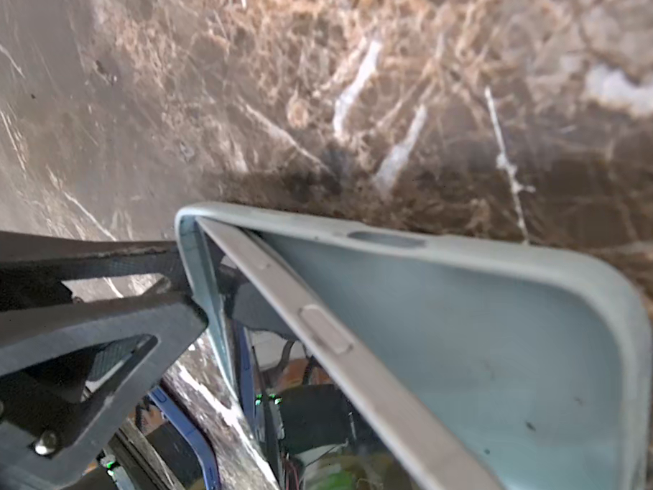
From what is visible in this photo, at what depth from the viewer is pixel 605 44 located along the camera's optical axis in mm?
63

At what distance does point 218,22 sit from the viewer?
0.453ft

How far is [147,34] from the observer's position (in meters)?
0.172

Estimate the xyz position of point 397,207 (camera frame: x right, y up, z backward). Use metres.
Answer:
(0.016, 0.007, -0.106)

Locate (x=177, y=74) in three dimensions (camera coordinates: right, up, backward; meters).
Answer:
(-0.044, 0.049, -0.165)

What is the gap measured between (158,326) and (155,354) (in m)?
0.012

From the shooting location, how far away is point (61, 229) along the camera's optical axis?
0.361 m

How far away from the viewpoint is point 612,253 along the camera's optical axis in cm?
7.0

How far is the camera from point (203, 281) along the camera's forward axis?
0.175 meters

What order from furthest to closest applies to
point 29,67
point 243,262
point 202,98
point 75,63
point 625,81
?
point 29,67 → point 75,63 → point 202,98 → point 243,262 → point 625,81

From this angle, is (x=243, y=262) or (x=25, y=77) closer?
(x=243, y=262)

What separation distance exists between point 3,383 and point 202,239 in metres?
0.072

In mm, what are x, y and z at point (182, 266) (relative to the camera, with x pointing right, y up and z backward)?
(-48, -8, -183)

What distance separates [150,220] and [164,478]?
0.253 metres

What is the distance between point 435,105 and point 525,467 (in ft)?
0.240

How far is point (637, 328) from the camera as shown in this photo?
67mm

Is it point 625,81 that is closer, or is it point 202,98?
point 625,81

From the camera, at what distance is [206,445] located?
273 millimetres

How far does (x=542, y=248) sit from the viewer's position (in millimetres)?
79

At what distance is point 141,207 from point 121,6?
0.077 meters

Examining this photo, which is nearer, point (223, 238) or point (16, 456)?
point (223, 238)

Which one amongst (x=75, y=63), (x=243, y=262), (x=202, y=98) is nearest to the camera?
(x=243, y=262)
